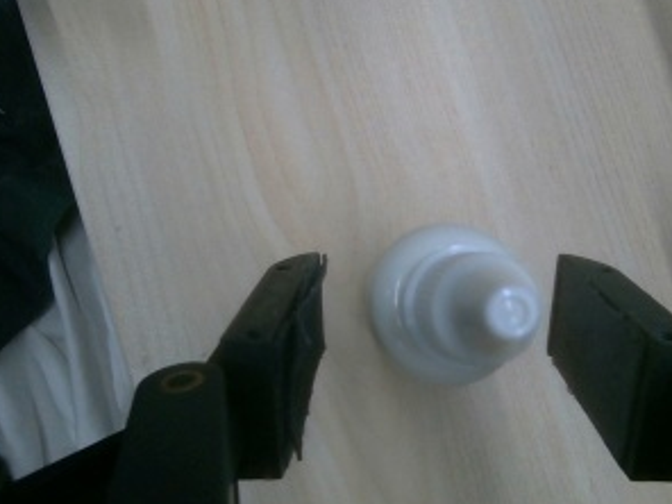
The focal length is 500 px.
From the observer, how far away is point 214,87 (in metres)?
0.145

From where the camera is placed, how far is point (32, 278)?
21.6 cm

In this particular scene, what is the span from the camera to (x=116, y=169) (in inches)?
5.70

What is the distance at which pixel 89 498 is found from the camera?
0.209 ft

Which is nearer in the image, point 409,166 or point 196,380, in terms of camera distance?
point 196,380

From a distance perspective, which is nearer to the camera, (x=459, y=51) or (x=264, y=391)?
(x=264, y=391)

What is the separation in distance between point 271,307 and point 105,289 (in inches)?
3.24

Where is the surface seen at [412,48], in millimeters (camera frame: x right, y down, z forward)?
(22, -59, 142)

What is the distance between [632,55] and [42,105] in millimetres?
228

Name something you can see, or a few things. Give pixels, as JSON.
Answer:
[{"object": "small white stepped cap", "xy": [457, 303]}]

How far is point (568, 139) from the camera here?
13.9cm

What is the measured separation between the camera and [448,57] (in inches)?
5.58

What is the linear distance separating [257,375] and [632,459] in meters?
0.056

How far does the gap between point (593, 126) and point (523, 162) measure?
0.024 m

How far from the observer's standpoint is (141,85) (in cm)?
14.5

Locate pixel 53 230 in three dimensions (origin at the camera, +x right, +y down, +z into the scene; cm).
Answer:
(-11.4, -0.9, 21.4)

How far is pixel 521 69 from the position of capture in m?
0.141
